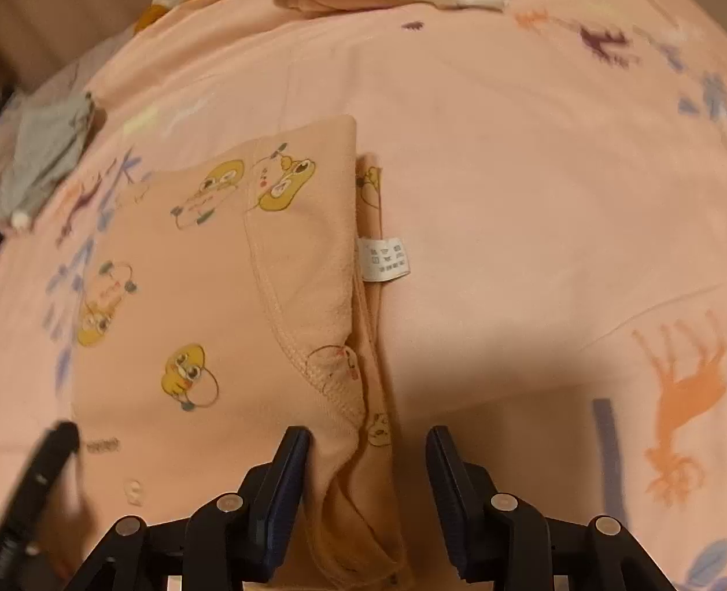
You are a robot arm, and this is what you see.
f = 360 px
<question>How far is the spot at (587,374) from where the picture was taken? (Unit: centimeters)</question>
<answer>10.9 centimeters from the camera.</answer>
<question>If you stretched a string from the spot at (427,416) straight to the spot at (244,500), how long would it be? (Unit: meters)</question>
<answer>roughly 0.070 meters</answer>
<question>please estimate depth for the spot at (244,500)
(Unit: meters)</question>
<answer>The camera is 0.071 meters from the spot at (244,500).</answer>
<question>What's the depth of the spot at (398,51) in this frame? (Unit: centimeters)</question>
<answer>Roughly 24.8 centimeters from the viewpoint.</answer>
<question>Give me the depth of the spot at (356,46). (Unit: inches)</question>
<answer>10.7 inches, roughly.</answer>
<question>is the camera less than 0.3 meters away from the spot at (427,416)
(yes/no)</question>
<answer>yes</answer>
